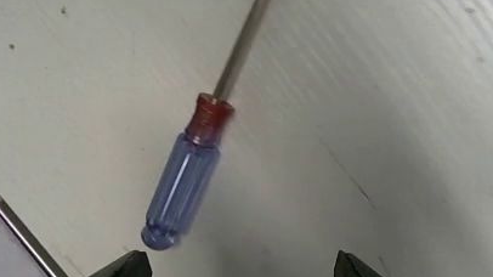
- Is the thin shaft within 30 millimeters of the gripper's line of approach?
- Yes.
